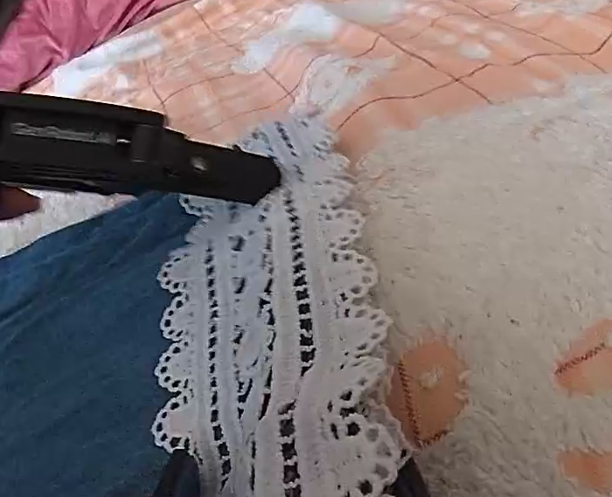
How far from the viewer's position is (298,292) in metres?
0.144

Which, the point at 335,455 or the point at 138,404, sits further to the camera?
the point at 138,404

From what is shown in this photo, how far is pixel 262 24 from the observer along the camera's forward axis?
44.7cm

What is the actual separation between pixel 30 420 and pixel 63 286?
67 millimetres

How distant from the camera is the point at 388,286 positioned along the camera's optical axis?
0.512ft

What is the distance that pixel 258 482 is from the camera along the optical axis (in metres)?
0.102

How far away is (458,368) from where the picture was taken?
0.126 metres

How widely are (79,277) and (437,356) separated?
154mm

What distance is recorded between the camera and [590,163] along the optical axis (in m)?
0.167

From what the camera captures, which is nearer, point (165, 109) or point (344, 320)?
point (344, 320)

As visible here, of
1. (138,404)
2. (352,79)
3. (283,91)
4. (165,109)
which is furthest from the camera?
(165,109)

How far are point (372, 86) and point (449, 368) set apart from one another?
0.566 feet

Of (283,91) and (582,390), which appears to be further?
(283,91)

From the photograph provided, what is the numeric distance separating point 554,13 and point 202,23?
0.367m

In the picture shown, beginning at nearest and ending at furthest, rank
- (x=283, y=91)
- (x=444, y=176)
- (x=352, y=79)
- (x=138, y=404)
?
(x=138, y=404) → (x=444, y=176) → (x=352, y=79) → (x=283, y=91)

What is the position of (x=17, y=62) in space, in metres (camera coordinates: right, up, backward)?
(-0.471, 0.330, -0.772)

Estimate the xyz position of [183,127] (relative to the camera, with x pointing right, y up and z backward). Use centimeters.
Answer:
(-7.6, 7.9, -33.0)

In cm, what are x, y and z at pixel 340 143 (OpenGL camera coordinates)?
(1.5, 4.6, -23.3)

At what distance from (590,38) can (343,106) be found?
5.47 inches

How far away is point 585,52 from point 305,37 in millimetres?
200

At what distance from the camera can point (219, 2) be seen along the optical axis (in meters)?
0.527

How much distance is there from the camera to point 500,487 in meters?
0.101

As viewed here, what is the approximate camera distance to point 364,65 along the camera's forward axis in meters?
0.283
